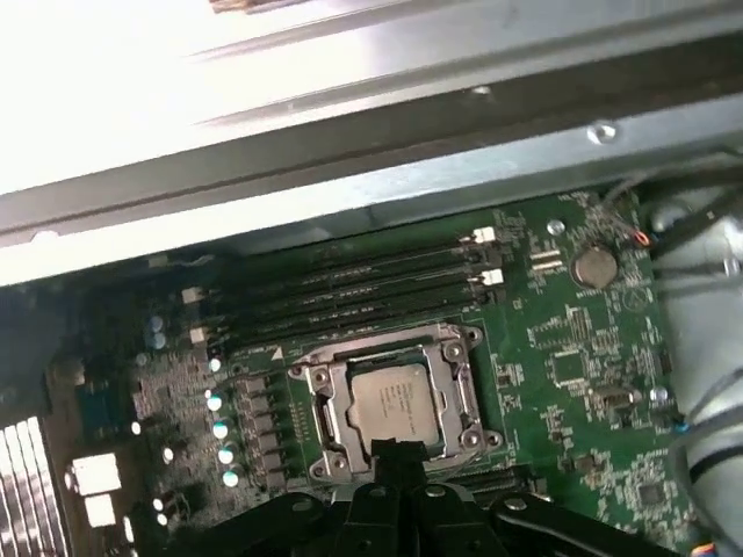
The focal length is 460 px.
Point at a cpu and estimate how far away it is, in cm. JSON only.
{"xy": [394, 400], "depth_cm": 23.7}
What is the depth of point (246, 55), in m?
0.267
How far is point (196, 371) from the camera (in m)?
0.249
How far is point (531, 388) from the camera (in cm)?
24.1
